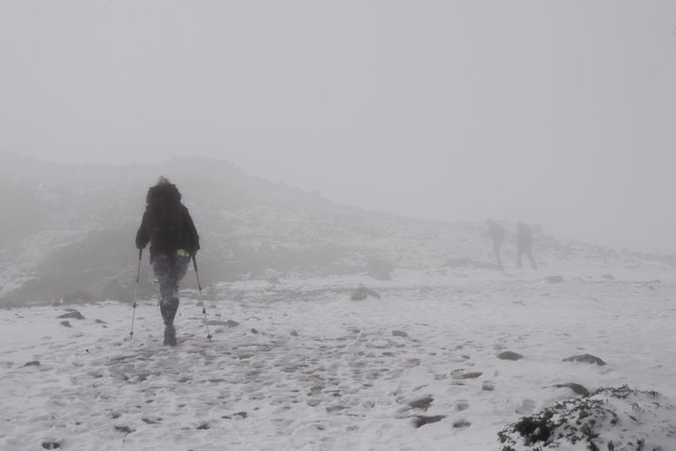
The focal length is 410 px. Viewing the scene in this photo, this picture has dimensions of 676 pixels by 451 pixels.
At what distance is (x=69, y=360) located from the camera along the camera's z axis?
709 cm

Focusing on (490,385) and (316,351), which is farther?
(316,351)

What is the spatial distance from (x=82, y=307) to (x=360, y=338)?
352 inches

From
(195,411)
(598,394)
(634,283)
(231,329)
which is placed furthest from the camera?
(634,283)

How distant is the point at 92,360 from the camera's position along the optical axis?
7.15 meters

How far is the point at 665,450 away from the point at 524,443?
2.83ft

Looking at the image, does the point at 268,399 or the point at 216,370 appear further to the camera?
the point at 216,370

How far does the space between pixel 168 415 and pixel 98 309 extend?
902 centimetres

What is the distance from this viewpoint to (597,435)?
285cm

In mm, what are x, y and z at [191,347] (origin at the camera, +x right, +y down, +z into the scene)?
(-2914, 2411, 8227)

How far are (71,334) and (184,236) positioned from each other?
3.24 meters

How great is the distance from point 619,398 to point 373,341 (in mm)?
5822

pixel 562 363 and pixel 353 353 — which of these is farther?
pixel 353 353

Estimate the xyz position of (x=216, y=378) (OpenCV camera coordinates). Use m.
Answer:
(-1.89, 2.37, 6.45)

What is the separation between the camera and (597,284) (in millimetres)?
21719

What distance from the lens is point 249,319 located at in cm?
1155

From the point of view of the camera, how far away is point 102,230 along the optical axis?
28719 mm

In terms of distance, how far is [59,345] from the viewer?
8.00 m

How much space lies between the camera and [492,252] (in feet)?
123

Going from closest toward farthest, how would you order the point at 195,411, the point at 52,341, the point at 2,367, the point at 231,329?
the point at 195,411
the point at 2,367
the point at 52,341
the point at 231,329

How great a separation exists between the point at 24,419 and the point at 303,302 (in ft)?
37.5

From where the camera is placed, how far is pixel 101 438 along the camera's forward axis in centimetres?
437

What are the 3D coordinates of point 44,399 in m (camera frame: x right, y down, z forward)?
(-3.77, 2.24, 5.33)
